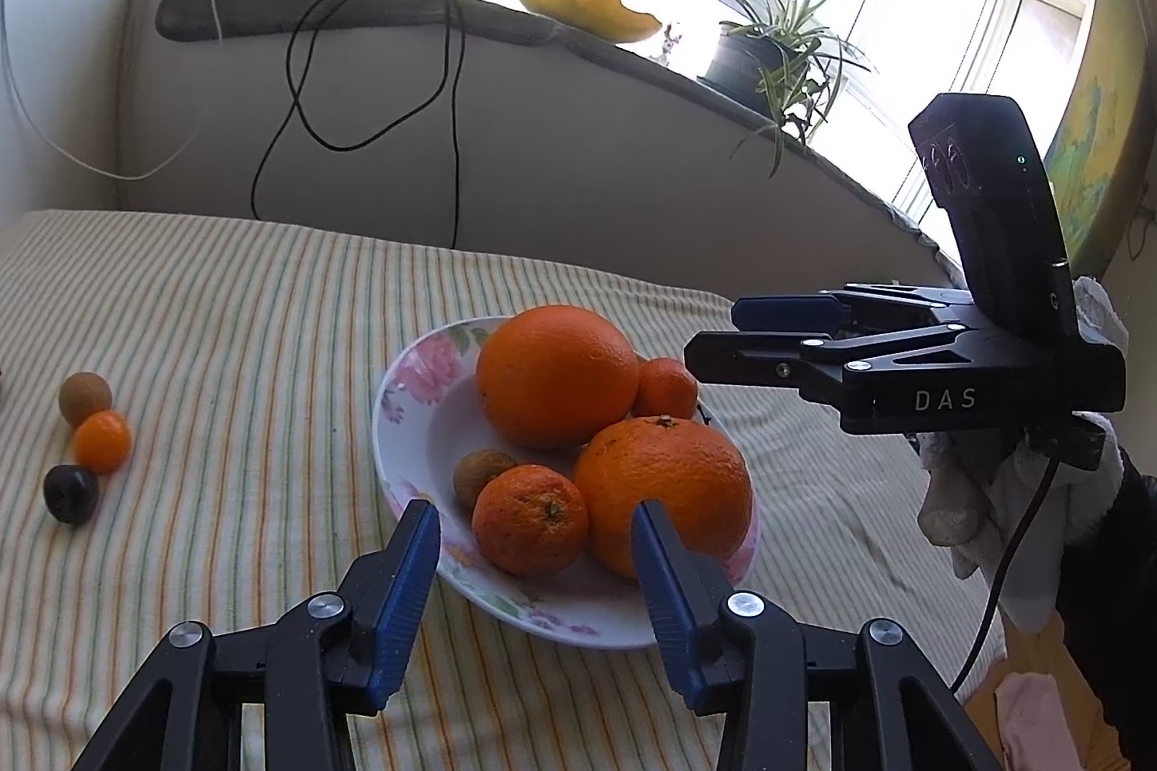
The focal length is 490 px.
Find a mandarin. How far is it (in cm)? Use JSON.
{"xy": [529, 520], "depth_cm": 15.2}
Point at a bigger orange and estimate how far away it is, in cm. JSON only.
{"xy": [557, 373], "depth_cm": 19.5}
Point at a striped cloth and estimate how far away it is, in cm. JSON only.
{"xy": [225, 333], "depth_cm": 22.0}
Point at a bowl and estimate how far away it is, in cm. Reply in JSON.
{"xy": [417, 405], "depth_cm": 20.0}
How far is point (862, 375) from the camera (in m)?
0.114
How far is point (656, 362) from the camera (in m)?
0.235
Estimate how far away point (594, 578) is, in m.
0.175
